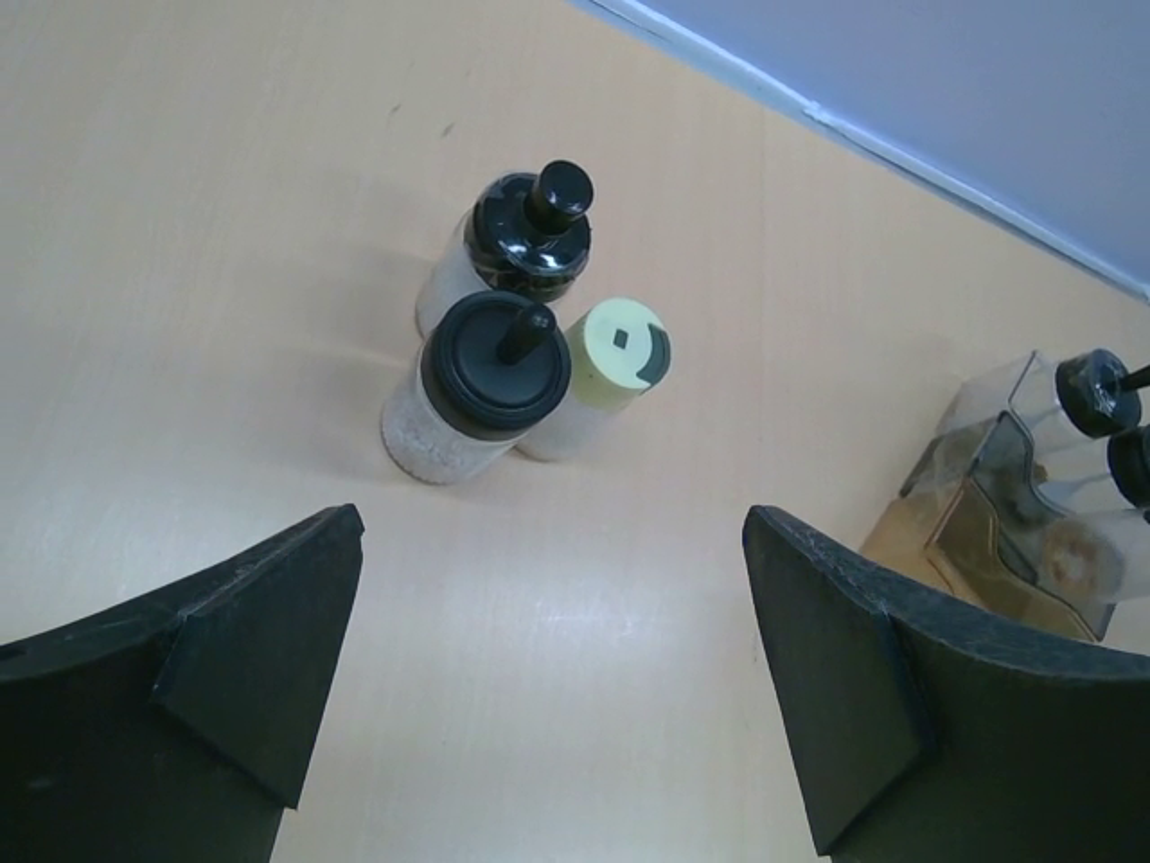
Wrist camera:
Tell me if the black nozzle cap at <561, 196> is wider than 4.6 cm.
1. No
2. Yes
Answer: 1.
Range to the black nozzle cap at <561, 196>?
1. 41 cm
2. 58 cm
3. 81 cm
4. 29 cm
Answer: 4.
